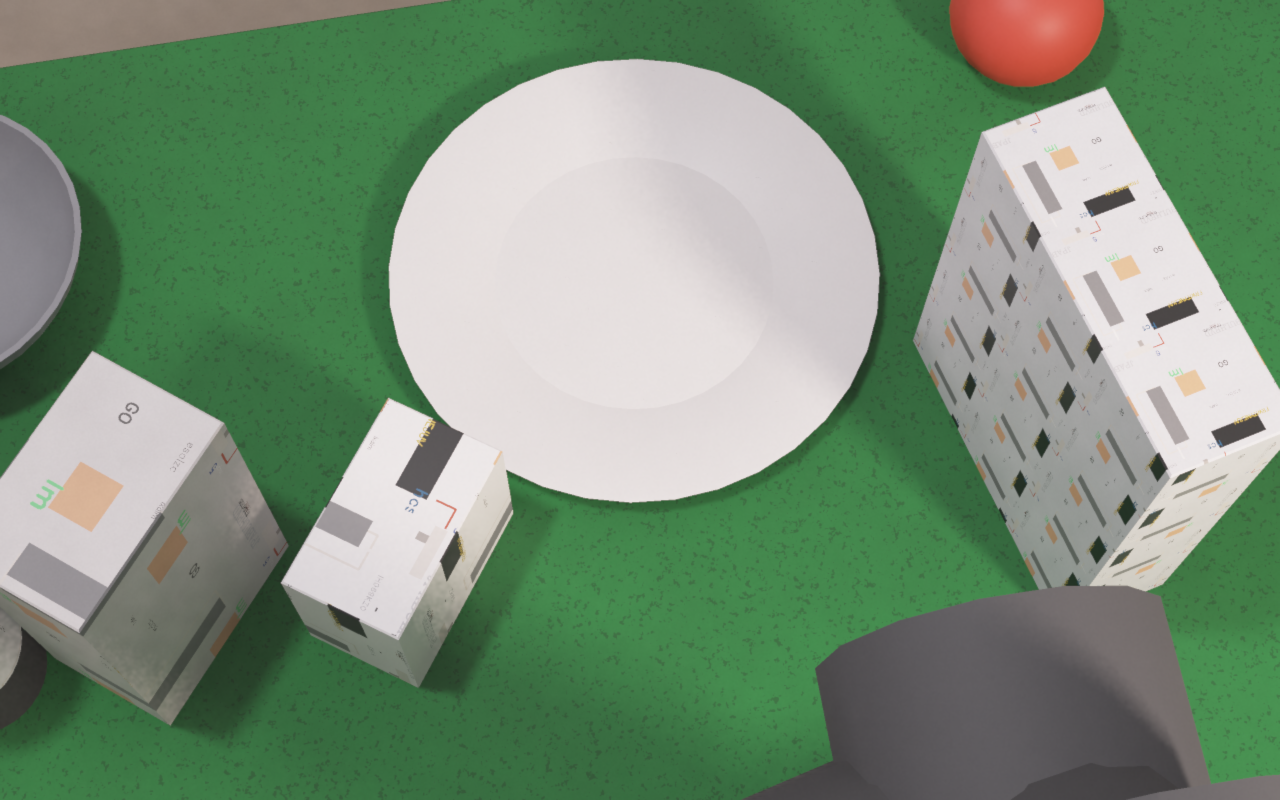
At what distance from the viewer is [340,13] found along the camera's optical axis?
1.43 meters

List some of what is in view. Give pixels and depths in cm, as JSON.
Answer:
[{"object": "plate", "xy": [634, 280], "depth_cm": 94.9}]

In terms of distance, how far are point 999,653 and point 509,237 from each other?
1.699ft

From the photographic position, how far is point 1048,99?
993 mm

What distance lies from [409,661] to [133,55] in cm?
36.7

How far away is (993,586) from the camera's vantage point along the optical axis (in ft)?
2.94

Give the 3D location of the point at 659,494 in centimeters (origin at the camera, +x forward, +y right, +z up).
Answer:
(89.7, 0.9, -4.3)

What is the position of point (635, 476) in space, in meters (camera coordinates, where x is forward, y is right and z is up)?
(0.902, -0.002, -0.035)

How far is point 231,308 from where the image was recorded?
37.28 inches

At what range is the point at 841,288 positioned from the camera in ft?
3.08

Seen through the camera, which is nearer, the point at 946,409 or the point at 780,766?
the point at 780,766

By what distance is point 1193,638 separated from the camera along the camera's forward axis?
0.89m

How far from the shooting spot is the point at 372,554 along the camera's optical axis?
0.81 meters

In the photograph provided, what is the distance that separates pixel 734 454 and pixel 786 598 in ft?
0.23

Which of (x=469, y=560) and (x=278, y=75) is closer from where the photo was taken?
(x=469, y=560)

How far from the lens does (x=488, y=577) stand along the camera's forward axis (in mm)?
897

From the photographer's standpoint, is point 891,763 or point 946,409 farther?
point 946,409

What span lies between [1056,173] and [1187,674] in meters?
0.26
